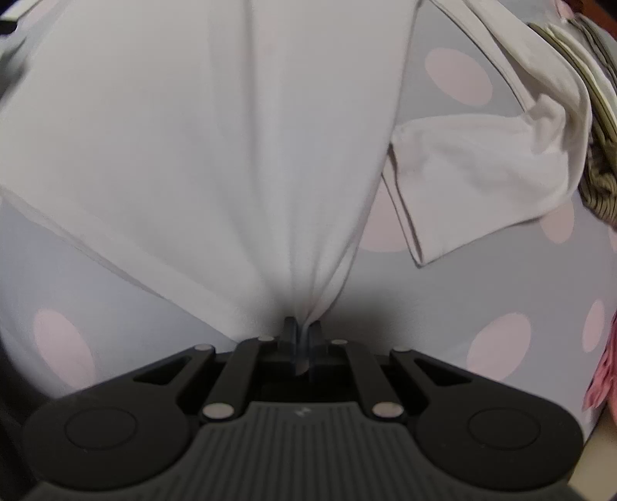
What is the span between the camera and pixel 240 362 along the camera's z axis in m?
0.082

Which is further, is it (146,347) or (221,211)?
(146,347)

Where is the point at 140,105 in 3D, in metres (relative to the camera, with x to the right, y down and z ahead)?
(-0.131, -0.126, 0.181)

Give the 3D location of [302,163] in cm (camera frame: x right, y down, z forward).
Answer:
(0.0, -6.5, 18.3)

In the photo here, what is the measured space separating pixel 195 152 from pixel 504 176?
0.859 feet

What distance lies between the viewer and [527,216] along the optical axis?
211 mm

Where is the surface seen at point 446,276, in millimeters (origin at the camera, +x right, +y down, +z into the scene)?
(121, 13, 218)

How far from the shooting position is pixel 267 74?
18.1cm

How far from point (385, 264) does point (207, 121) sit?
6.82 inches

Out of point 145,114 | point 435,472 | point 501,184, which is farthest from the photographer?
point 501,184

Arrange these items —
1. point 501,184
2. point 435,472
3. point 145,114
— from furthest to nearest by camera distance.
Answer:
point 501,184, point 145,114, point 435,472

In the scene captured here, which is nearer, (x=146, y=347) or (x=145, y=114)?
(x=145, y=114)

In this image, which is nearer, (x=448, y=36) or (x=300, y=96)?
(x=300, y=96)

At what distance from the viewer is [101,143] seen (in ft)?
0.574

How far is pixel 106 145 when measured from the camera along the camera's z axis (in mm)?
175

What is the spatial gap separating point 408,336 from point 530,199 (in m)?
0.182

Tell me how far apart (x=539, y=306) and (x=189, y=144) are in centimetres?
35.0

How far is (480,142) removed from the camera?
20.9cm

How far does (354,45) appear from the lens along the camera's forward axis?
0.187 m

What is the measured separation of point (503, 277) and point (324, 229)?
7.01 inches

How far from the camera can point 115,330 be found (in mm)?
217

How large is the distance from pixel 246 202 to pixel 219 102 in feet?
0.266

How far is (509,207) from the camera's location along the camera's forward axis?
8.37 inches
